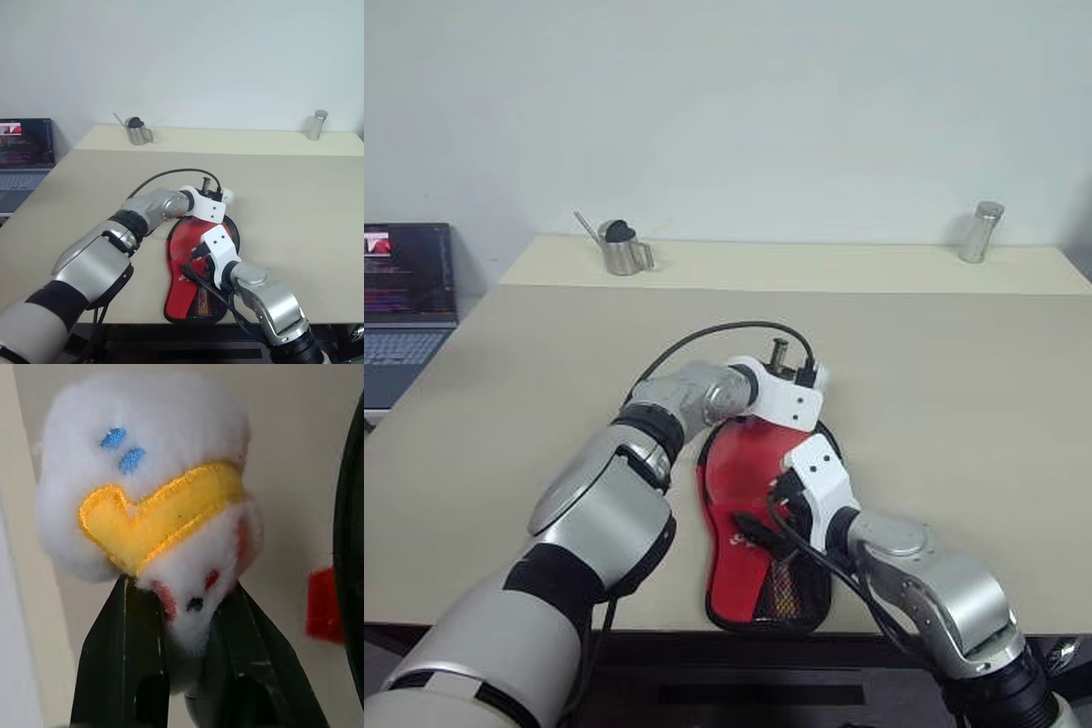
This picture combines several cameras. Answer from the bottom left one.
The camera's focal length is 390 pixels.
Operator: Along the viewing direction, how far away is the fluffy white plush charm @ <148, 489>?
A) 13.0 centimeters
B) 6.9 centimeters
Robot: B
Operator: Tell me how far into the scene the spot at pixel <111, 572> sits, measured from the camera.
A) 2.7 centimeters
B) 4.6 centimeters
C) 8.0 centimeters
Robot: C
Operator: how about the spot at pixel <120, 499>, is it farther than 11 centimeters from the camera
A) Yes
B) No
Robot: B
Operator: Is it the spot at pixel <343, 511> or the spot at pixel <199, 386> that's closer to the camera?
A) the spot at pixel <199, 386>
B) the spot at pixel <343, 511>
Robot: A
Operator: Q: distance between the spot at pixel <120, 499> and the fluffy white plush charm @ <148, 489>?
Robot: 0.6 centimeters.
